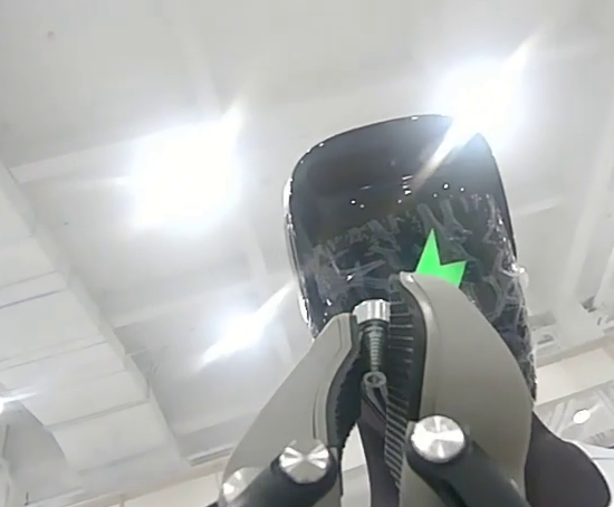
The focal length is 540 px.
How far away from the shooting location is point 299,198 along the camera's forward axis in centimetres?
35.0

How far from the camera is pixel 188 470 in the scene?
4.474 metres

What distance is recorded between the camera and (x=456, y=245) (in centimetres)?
33.3

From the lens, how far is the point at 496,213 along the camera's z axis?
0.349m

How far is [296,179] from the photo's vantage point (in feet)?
1.158

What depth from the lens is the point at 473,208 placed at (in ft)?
1.127

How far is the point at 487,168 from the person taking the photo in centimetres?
36.1

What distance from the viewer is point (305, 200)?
34.8 cm
